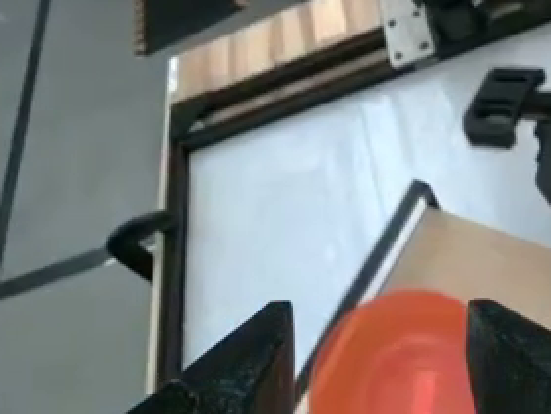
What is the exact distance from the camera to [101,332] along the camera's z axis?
186.1 cm

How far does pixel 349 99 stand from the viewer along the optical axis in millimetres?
740

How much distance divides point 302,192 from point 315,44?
0.710 feet

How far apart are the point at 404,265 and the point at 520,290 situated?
80mm

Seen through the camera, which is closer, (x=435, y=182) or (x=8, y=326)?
(x=435, y=182)

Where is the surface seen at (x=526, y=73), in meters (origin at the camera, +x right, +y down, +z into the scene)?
(0.150, -0.079, 0.370)

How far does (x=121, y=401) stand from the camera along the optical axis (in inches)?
67.17

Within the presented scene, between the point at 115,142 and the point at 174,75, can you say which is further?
the point at 115,142

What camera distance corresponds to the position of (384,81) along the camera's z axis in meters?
0.73

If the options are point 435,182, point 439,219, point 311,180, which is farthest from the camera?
point 311,180

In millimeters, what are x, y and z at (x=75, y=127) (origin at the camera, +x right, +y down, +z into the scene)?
(-735, -294, 2425)

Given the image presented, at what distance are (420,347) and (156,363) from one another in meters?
0.37

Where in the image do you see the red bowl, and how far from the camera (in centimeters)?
(406, 391), 36.9 centimeters

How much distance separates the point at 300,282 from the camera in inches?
25.38

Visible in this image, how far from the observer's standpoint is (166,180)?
2.595ft

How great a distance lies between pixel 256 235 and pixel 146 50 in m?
1.88

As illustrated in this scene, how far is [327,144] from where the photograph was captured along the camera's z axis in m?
0.72

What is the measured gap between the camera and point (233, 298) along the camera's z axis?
2.211 feet
